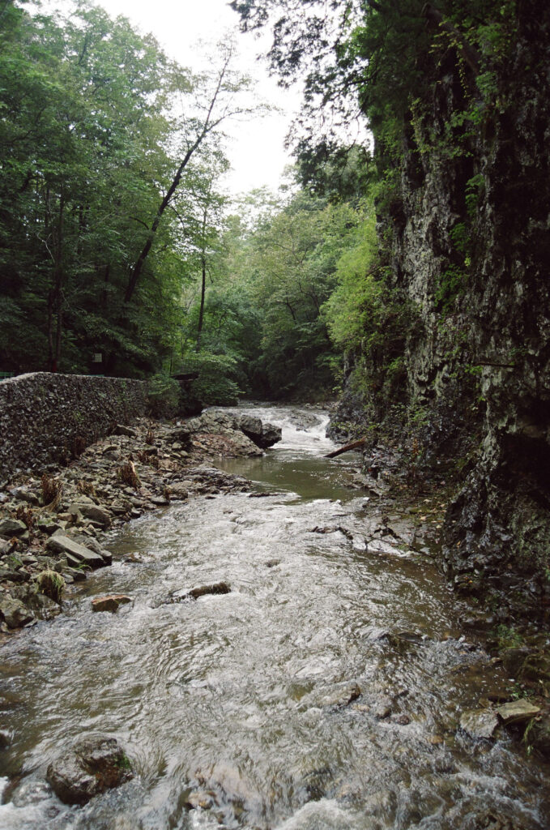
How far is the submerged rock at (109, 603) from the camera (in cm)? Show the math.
Edges: (91, 608), (131, 599)
Actual span ≈ 39.9 cm
Apparent span = √((131 - 91)² + (608 - 599)²) = 41 px
Focal length ≈ 420 px
Depth = focal length × actual span / apparent span = 420 × 39.9 / 41 = 408.7 cm
